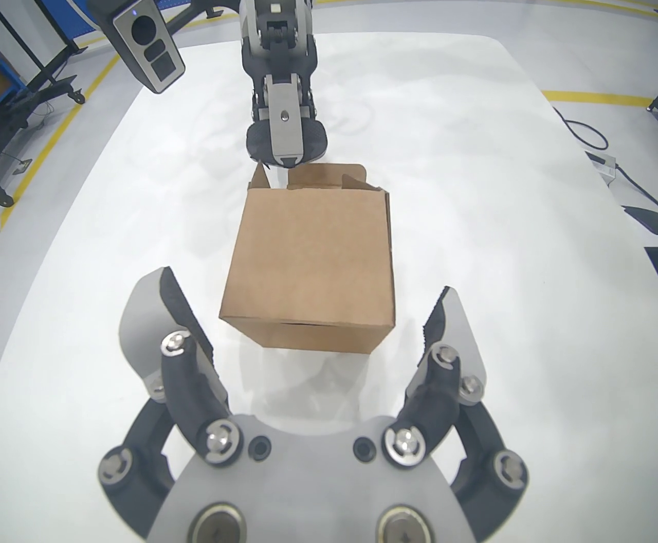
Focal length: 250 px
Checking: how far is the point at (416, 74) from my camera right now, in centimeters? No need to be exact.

34 centimeters.

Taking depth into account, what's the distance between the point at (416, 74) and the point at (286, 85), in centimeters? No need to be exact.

My estimate is 30 centimeters.

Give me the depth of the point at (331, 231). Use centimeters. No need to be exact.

Roughly 11 centimeters from the viewpoint.

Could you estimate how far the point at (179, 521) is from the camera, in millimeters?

47 millimeters from the camera.

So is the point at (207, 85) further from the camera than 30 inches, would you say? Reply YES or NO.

NO

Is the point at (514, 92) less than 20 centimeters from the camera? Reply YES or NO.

NO

